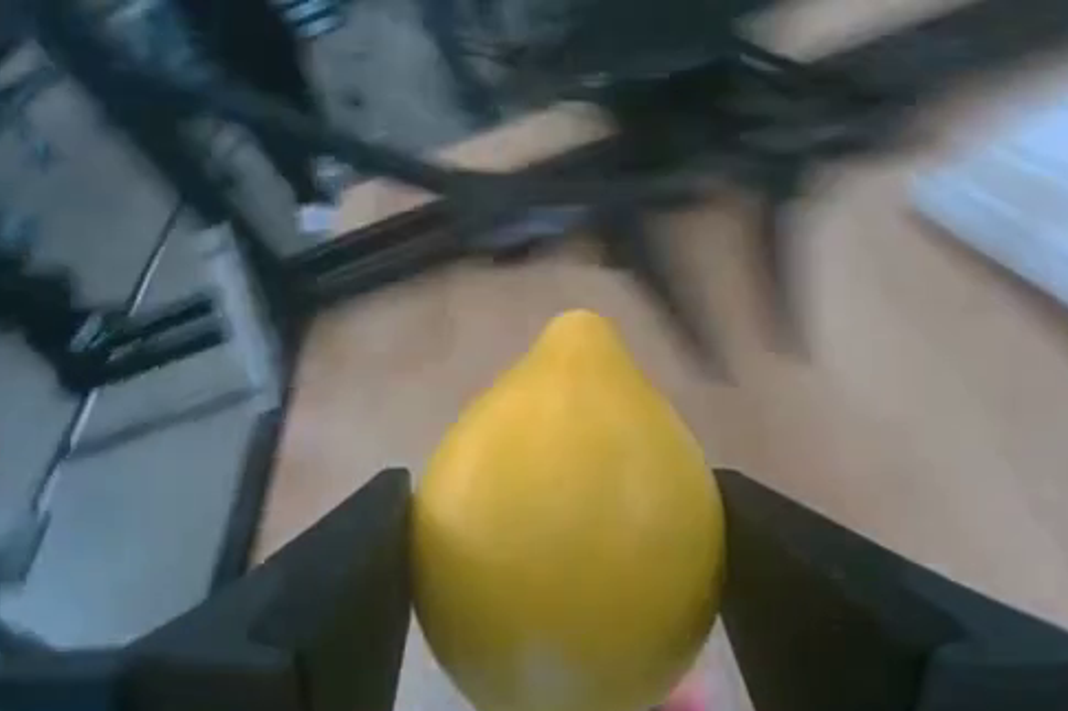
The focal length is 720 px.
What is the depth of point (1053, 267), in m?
0.30
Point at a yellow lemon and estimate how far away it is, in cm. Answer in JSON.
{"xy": [564, 536], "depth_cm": 8.3}
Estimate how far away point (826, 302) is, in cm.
37.0
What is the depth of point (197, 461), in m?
0.53
